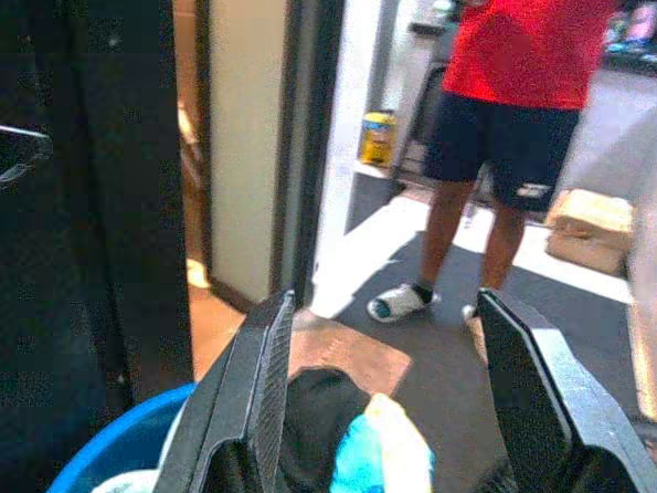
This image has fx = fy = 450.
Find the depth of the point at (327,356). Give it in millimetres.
1230mm
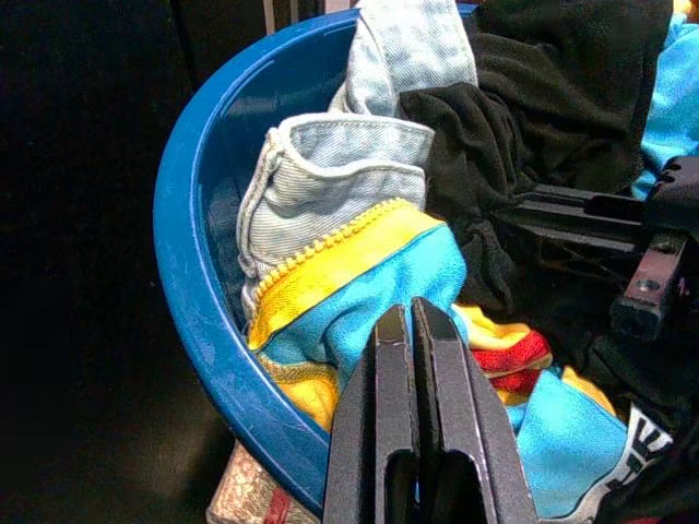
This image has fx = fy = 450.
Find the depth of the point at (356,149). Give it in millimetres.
175mm
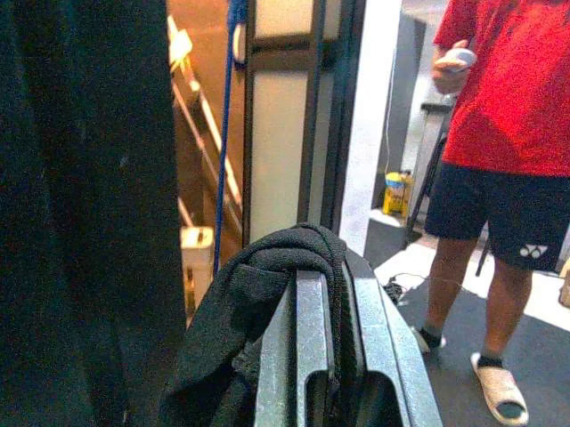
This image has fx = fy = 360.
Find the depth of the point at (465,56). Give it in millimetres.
819mm
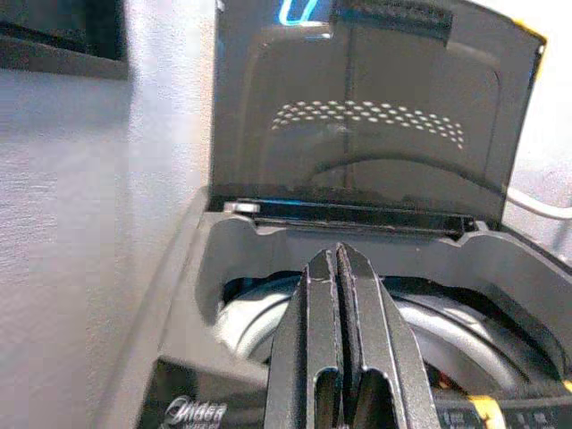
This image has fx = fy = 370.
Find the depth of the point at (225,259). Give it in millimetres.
464mm
